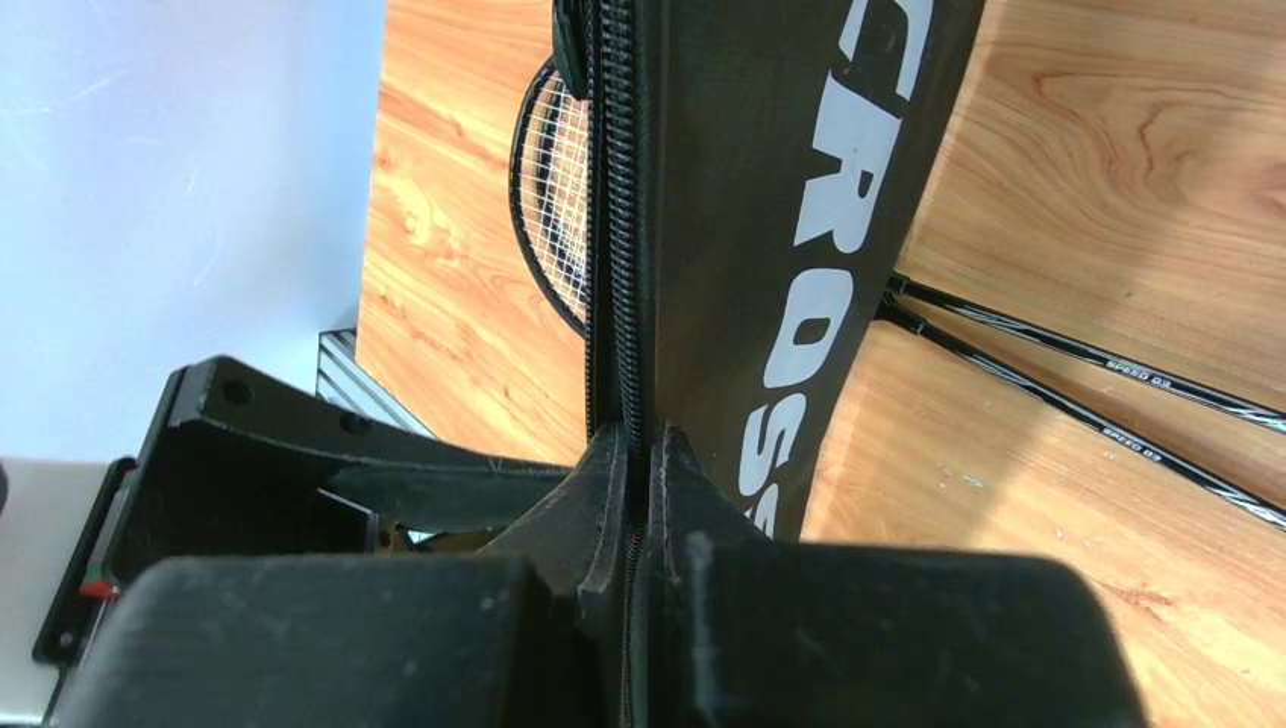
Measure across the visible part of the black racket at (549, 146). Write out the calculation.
True size: about 14.5 cm
Edge pixels: (548, 297), (550, 61)
Size in pixels = sqrt((550 - 548)^2 + (297 - 61)^2) = 236 px
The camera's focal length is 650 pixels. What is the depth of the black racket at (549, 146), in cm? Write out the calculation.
Depth = focal length * true size / size in pixels = 650 * 14.5 / 236 = 39.9 cm
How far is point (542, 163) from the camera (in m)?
0.426
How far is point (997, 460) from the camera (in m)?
0.285
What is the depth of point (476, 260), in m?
0.493
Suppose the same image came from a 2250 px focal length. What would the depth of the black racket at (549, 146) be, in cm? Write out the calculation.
Depth = focal length * true size / size in pixels = 2250 * 14.5 / 236 = 138.2 cm
